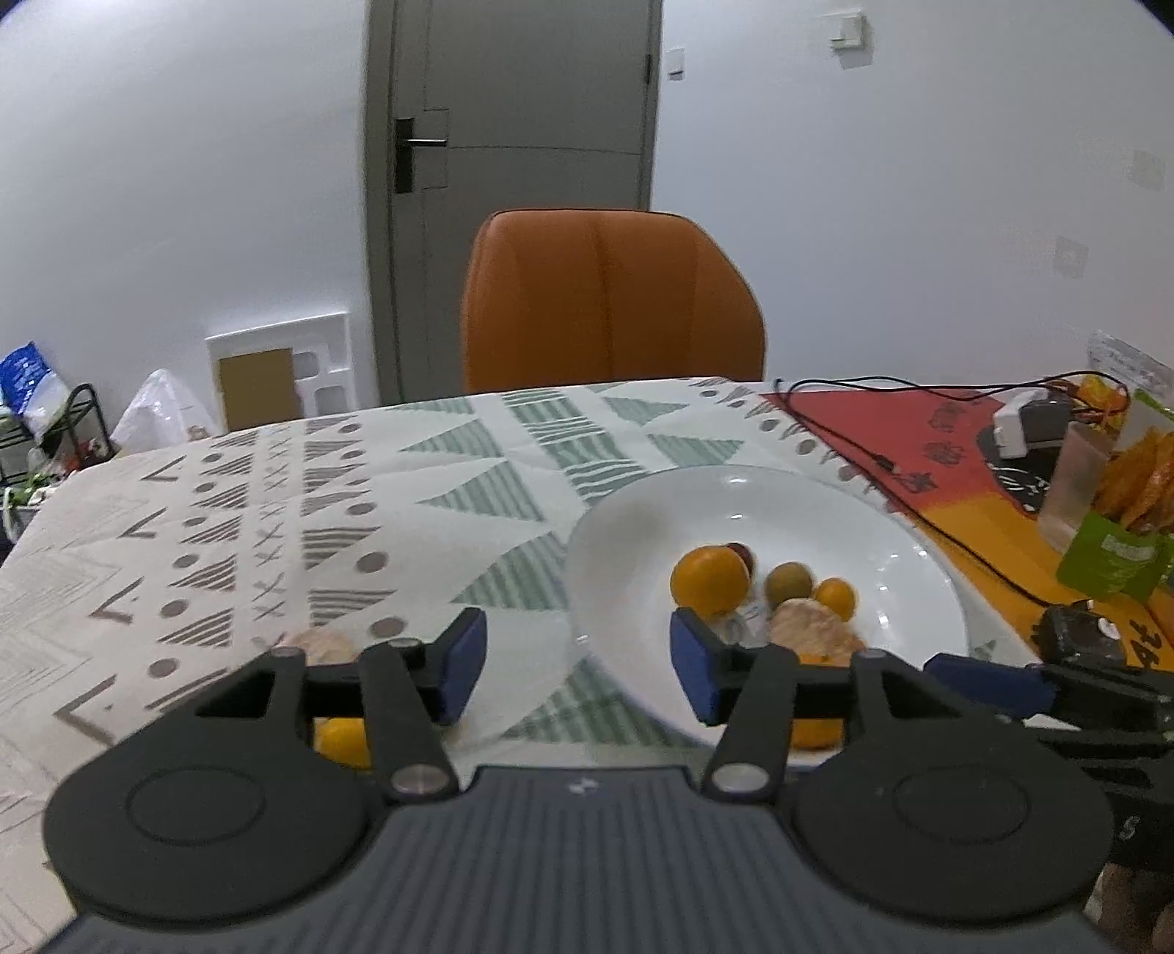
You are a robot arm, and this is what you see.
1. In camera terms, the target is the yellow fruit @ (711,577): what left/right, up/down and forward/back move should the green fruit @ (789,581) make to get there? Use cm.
4.7 left, 0.6 up and 1.7 back
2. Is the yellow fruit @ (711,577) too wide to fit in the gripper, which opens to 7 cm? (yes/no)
No
